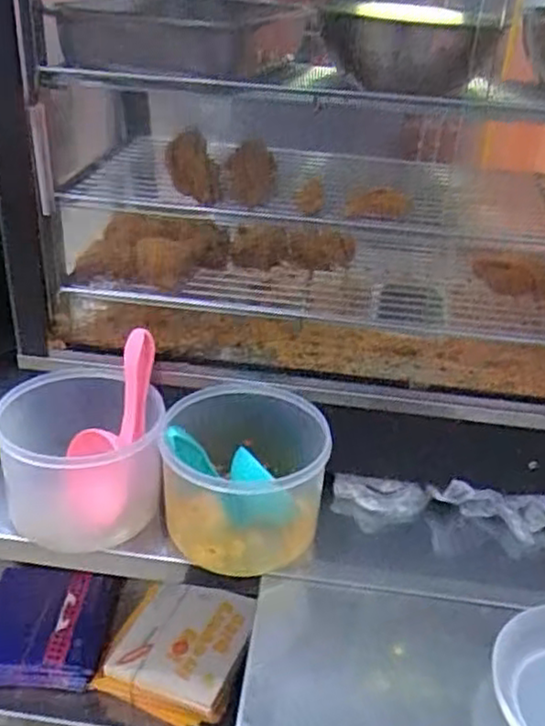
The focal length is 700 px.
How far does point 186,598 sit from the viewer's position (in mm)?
1029

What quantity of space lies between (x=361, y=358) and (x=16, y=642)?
0.642 m

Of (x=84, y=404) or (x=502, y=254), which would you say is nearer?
(x=84, y=404)

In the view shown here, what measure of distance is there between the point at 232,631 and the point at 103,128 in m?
0.680

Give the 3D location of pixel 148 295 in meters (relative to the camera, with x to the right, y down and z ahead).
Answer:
(-0.142, -0.078, 0.805)

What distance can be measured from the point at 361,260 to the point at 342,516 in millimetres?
316

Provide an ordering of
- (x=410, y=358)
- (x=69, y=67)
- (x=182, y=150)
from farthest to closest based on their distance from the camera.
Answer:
(x=410, y=358), (x=182, y=150), (x=69, y=67)

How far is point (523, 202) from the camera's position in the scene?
0.856 meters

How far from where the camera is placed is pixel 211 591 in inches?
40.59

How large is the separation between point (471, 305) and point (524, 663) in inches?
16.59

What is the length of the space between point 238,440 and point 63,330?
244 mm

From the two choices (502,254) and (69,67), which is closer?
(69,67)

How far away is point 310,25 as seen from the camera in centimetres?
74.4

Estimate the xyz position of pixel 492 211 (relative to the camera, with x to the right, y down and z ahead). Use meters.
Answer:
(0.270, -0.187, 0.862)

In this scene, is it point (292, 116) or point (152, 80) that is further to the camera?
point (292, 116)

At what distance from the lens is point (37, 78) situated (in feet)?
2.203

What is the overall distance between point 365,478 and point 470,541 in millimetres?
136

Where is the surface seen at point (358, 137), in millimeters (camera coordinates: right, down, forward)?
(114, -299, 928)

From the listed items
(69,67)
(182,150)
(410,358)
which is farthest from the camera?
(410,358)

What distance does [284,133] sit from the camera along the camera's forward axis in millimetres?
899

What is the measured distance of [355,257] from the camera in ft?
2.895

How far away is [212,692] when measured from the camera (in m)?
0.913

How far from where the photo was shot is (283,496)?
0.730m
